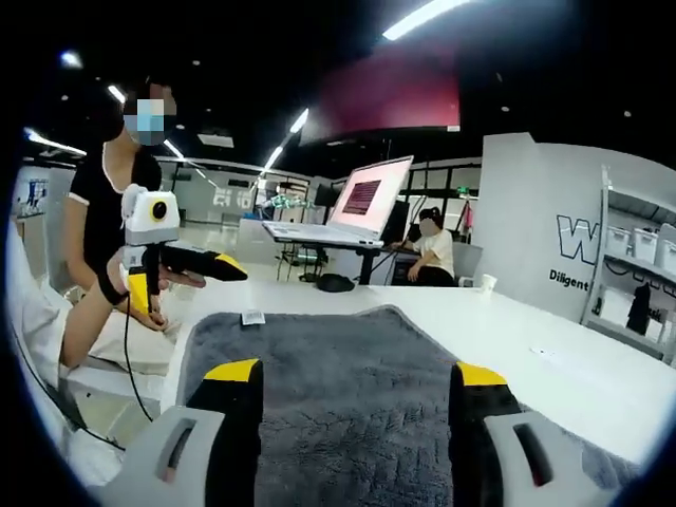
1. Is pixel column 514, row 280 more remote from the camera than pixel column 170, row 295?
yep
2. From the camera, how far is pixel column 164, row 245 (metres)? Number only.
0.21
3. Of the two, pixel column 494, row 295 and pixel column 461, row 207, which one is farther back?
pixel column 461, row 207
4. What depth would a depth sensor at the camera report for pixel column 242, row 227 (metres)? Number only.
3.38
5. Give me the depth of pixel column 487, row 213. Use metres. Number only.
2.31
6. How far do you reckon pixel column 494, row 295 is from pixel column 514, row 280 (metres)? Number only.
1.71
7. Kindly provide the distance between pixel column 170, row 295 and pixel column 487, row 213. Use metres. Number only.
2.90
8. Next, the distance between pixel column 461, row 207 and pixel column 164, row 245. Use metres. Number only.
3.89
